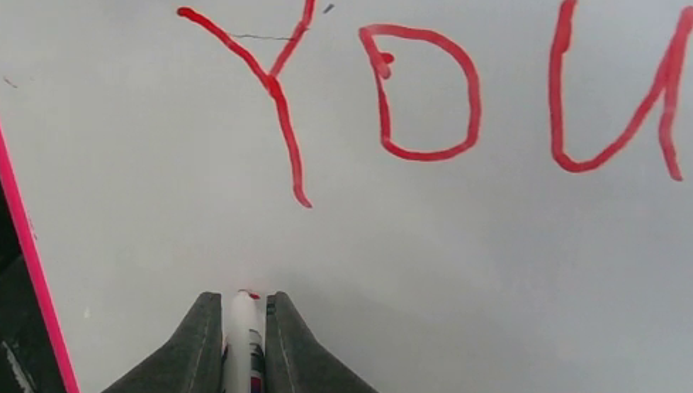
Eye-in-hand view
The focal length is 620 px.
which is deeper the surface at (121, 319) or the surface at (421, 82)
the surface at (121, 319)
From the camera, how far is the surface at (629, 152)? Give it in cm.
roughly 15.2 cm
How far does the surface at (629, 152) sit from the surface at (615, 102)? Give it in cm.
roughly 1.2 cm
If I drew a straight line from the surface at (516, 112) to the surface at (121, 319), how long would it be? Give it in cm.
roughly 14.5 cm
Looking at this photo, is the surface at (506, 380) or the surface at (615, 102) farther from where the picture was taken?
the surface at (506, 380)
